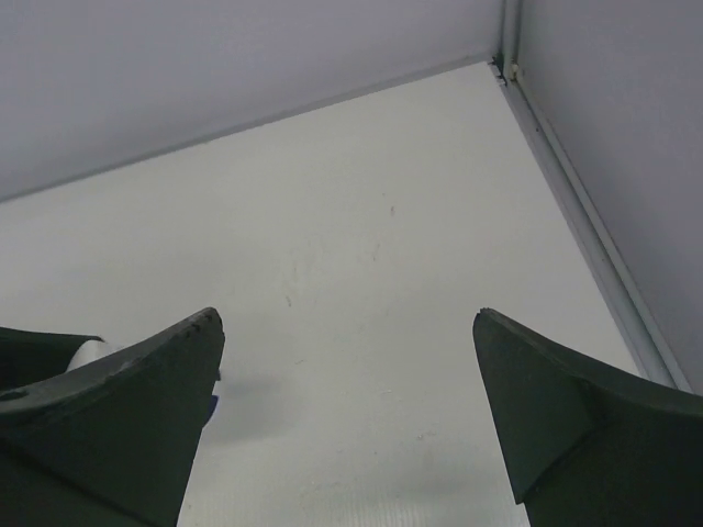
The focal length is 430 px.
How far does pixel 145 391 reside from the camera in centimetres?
9.8

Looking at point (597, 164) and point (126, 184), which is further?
point (126, 184)

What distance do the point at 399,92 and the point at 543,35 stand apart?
17.9 centimetres

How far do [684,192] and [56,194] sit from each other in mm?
770

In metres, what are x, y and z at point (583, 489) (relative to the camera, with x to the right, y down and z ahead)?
(0.046, 0.044, 0.084)

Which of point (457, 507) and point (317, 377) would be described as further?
point (317, 377)

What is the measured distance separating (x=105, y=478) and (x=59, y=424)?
0.064ft

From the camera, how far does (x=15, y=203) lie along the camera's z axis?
2.155 feet

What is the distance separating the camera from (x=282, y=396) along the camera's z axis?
401 mm

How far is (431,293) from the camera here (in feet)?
1.359

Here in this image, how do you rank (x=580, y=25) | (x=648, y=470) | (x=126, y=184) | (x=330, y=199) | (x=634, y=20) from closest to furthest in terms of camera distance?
(x=648, y=470) < (x=634, y=20) < (x=580, y=25) < (x=330, y=199) < (x=126, y=184)

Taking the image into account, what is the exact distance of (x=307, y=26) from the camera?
0.521 m

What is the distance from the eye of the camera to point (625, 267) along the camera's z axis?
1.278 ft

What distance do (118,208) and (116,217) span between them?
0.019 m

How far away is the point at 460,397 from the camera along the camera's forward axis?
0.362 m

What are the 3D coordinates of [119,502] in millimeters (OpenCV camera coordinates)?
(-49, 49, 88)

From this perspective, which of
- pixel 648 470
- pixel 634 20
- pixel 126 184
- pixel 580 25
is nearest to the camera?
pixel 648 470

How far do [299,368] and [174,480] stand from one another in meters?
0.302

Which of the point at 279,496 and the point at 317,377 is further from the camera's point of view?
the point at 317,377

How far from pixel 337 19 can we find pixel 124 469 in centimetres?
55.1

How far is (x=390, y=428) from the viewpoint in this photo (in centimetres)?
36.4

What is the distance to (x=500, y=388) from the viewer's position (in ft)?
0.410

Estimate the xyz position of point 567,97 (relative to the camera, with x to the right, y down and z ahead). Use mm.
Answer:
(230, -182, 456)
